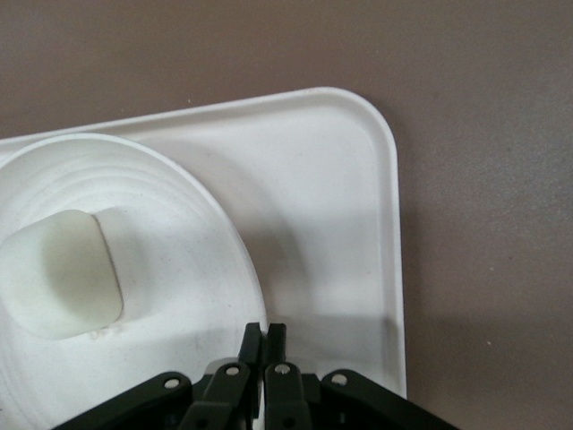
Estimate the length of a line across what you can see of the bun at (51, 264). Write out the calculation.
Real span ≈ 5.9 cm
Edge pixels: (38, 222), (74, 336)
Span in pixels = √((74 − 38)² + (336 − 222)²) = 120 px
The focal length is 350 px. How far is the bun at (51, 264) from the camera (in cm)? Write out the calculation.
Depth = focal length × real span / span in pixels = 350 × 5.9 / 120 = 17.2 cm
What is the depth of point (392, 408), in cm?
9.5
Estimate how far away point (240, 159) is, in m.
0.178
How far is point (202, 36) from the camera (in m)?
0.189
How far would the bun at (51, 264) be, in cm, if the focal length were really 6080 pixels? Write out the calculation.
Depth = focal length × real span / span in pixels = 6080 × 5.9 / 120 = 298.9 cm
